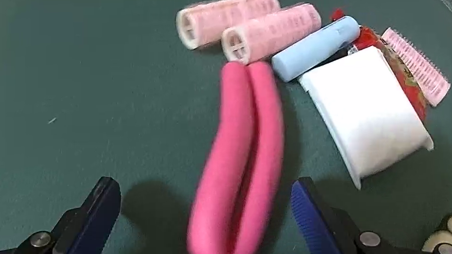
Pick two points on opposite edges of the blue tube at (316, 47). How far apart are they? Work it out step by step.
Real size ≈ 1.9 cm
Edges: (309, 34), (324, 61)
Size in pixels = √((324 − 309)² + (61 − 34)²) = 31 px
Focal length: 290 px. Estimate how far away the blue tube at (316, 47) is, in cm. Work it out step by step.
Distance = focal length × real size / size in pixels = 290 × 1.9 / 31 = 17.8 cm
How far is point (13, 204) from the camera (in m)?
0.116
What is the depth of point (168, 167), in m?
0.139
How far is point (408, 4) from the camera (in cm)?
28.2
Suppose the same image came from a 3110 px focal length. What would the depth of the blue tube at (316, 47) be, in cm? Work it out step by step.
Distance = focal length × real size / size in pixels = 3110 × 1.9 / 31 = 190.6 cm
